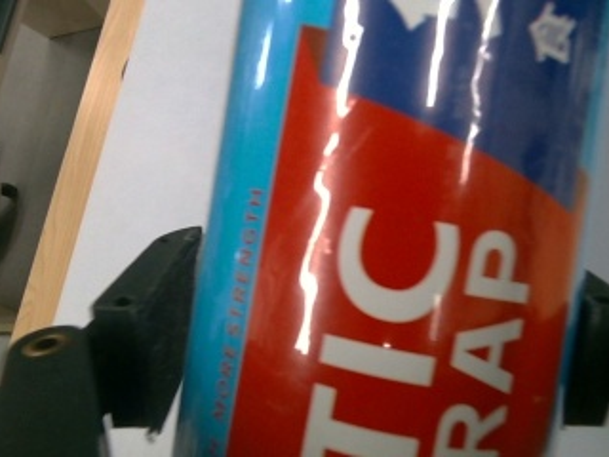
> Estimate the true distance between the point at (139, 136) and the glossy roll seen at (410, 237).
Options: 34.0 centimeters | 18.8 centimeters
34.0 centimeters
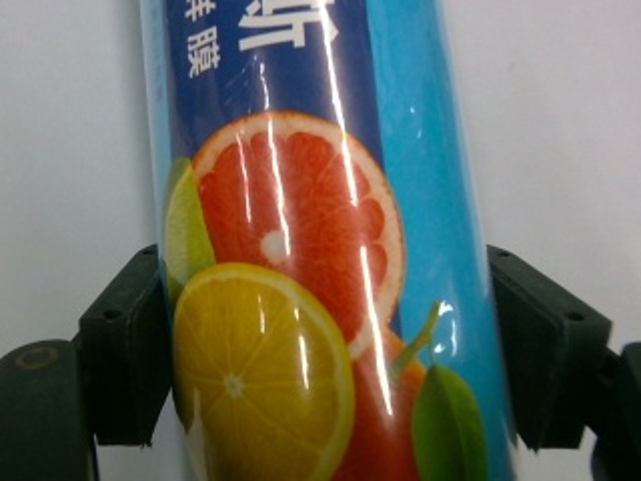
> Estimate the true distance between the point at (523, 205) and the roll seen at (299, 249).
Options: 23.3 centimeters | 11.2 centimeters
11.2 centimeters
